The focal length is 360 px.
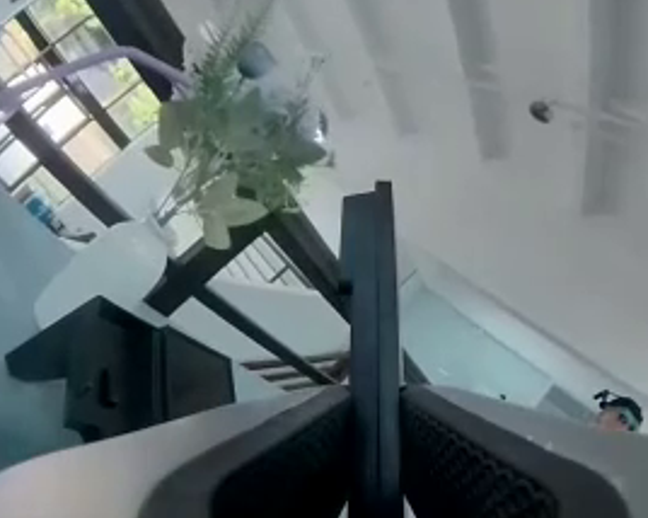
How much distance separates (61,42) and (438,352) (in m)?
7.541

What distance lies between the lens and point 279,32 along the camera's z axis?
198.77 inches

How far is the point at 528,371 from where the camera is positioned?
429.9 cm

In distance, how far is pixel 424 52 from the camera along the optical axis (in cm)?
354.1

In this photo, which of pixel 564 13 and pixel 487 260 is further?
pixel 487 260

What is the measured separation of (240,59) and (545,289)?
369.8cm

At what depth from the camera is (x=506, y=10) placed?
2.436 meters

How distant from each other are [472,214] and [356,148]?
7.601ft

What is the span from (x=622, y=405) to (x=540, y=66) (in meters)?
2.722

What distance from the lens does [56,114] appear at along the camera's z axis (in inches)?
218.81

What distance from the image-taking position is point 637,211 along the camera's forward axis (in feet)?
8.786

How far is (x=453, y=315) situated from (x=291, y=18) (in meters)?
4.996

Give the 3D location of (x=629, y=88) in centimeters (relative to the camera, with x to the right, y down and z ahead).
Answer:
(231.0, -124.1, 199.1)

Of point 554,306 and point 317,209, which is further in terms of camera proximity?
point 317,209

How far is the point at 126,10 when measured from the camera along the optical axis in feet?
1.178

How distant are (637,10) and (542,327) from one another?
2760mm

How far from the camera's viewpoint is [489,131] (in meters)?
3.751

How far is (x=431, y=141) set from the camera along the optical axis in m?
4.696

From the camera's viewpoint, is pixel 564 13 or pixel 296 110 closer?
pixel 296 110

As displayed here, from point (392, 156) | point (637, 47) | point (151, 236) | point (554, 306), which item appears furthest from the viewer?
point (392, 156)

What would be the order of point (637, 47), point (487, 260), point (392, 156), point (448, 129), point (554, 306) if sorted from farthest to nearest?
1. point (392, 156)
2. point (448, 129)
3. point (487, 260)
4. point (554, 306)
5. point (637, 47)

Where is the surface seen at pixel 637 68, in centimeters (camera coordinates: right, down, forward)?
(225.5, -132.4, 183.1)

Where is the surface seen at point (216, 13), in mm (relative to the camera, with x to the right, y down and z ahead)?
(-1915, -3977, 5200)
